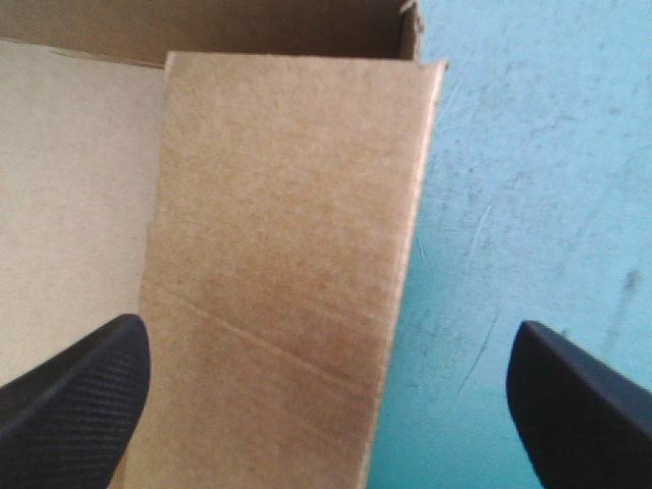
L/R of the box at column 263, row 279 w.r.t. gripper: left
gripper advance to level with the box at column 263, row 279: 1 inch
